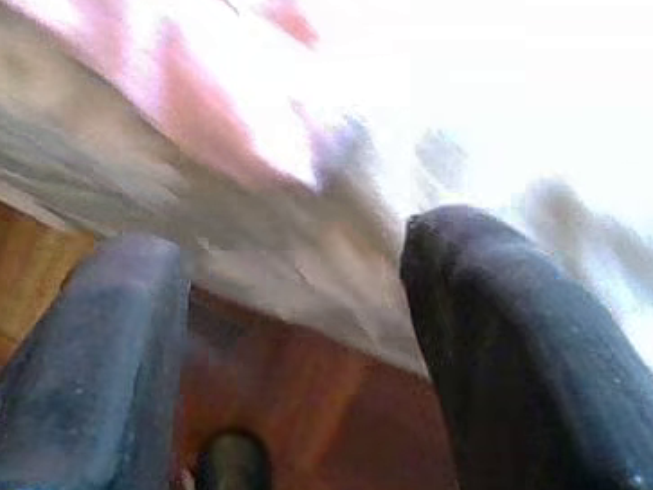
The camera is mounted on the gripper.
**Question:** What depth would a depth sensor at the camera report for the spot at (319, 422)? In centimetres, please.
**Answer:** 66.4

**Question:** Order the spot at (164, 177) and the spot at (290, 33) by distance to the camera: which is closest?
**Answer:** spot at (290, 33)

**Question:** What's the distance to the spot at (439, 67) from the camera position? In centimetres, please.
**Answer:** 21.8

